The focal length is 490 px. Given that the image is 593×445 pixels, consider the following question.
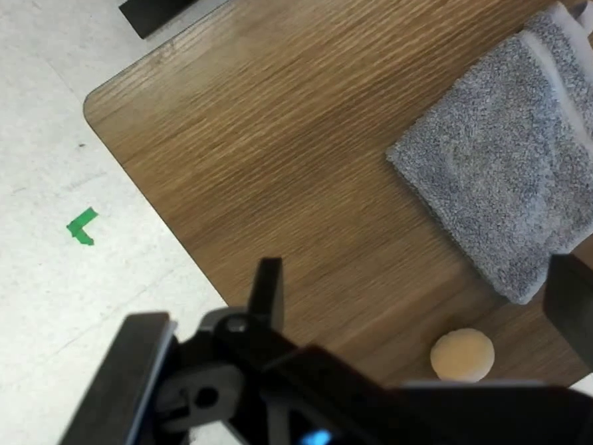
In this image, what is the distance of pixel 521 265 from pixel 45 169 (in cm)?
100.7

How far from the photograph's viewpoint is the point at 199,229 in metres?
0.396

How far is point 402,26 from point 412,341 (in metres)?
0.262

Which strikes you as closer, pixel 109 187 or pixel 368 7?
pixel 368 7

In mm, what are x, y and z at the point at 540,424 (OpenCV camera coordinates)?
(43, 35, 82)

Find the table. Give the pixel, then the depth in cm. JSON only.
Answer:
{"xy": [256, 153], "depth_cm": 38.3}

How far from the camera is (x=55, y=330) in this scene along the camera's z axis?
3.831 feet

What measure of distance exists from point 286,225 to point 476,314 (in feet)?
0.612

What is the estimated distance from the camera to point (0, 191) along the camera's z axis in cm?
109.0

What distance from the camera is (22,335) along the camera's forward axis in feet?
3.831

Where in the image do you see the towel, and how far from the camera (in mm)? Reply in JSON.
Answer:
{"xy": [514, 161], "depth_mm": 381}

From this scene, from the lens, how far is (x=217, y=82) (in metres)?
0.369

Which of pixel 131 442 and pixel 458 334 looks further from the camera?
pixel 458 334

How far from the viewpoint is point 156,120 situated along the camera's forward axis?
1.228 feet

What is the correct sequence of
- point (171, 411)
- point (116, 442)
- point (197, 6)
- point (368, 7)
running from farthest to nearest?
1. point (197, 6)
2. point (368, 7)
3. point (171, 411)
4. point (116, 442)

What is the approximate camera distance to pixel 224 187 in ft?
1.274

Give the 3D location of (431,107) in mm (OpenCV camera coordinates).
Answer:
(107, -92, 381)

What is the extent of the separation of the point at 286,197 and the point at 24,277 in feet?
3.157

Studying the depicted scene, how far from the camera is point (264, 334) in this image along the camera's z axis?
112 mm
